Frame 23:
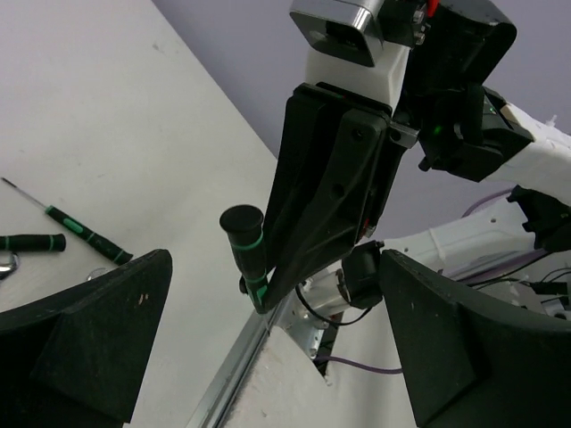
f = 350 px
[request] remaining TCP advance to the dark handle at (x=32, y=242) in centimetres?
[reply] 10.5
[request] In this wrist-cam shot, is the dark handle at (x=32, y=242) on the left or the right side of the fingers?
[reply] left
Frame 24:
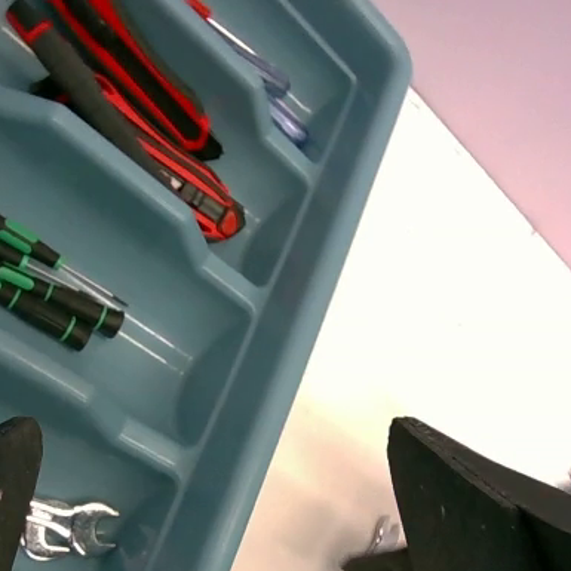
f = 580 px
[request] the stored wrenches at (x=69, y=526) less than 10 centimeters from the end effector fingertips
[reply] No.
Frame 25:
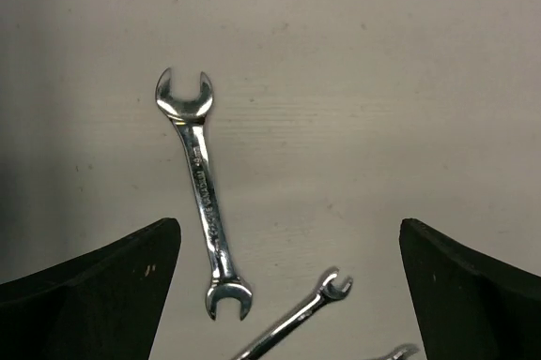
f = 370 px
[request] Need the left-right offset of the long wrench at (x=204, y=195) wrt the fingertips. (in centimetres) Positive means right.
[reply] -6.4
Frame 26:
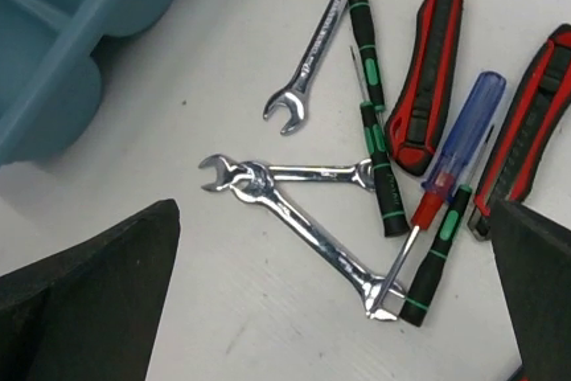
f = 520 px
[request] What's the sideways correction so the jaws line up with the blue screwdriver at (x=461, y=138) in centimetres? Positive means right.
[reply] 8.8
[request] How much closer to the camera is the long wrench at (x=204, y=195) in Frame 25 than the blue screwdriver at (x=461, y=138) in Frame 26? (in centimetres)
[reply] 9.6
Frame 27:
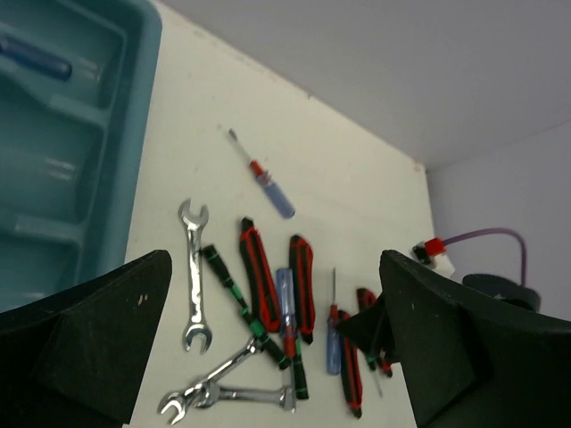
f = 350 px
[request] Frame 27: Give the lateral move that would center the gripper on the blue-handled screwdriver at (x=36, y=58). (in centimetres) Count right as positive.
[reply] -24.5
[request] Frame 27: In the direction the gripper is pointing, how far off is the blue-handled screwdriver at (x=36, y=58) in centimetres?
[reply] 25.9
